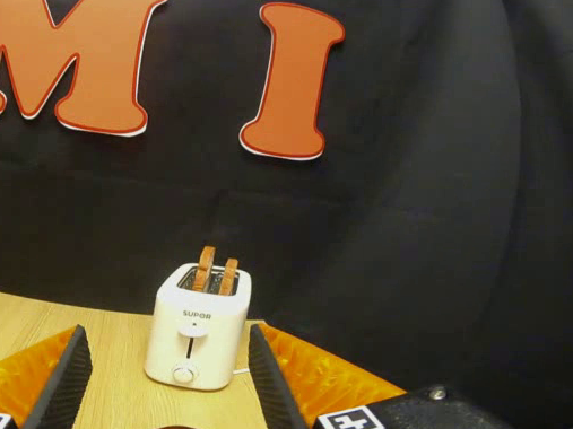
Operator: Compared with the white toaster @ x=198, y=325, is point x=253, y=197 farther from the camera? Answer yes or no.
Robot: yes
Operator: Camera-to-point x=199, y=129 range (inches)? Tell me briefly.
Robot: That's 21.4 inches.
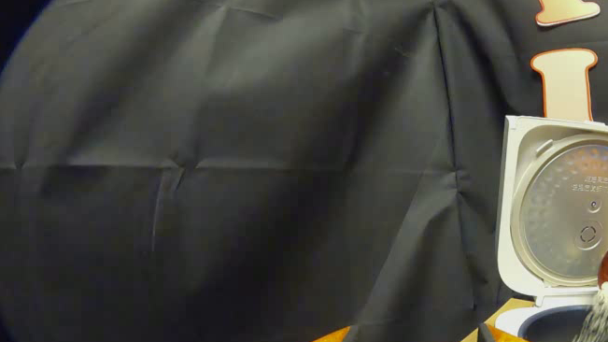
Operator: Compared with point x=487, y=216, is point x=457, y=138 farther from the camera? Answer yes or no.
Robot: yes
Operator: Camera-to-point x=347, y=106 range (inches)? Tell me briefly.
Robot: That's 25.9 inches.
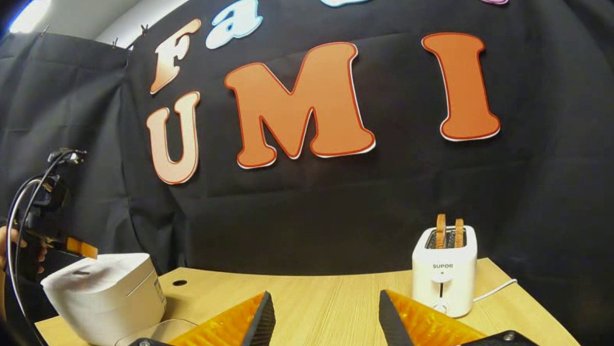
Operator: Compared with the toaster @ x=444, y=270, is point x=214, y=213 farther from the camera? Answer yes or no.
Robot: yes
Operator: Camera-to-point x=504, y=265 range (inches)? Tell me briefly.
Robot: That's 18.5 inches.
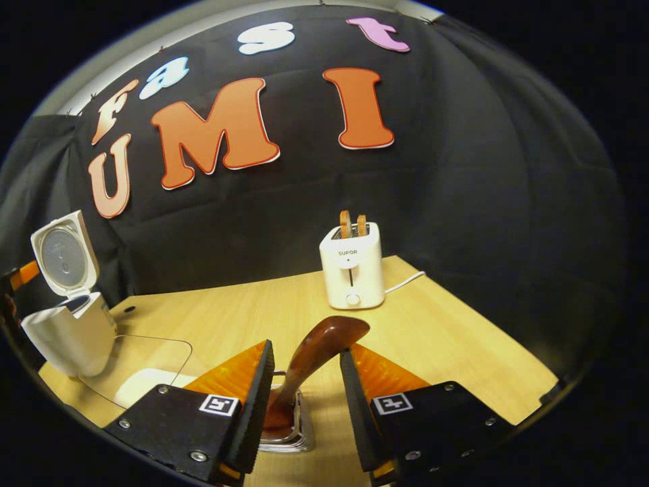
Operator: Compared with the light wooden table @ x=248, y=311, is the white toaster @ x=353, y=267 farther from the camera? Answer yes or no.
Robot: no
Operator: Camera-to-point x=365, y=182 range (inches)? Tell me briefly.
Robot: That's 21.8 inches.
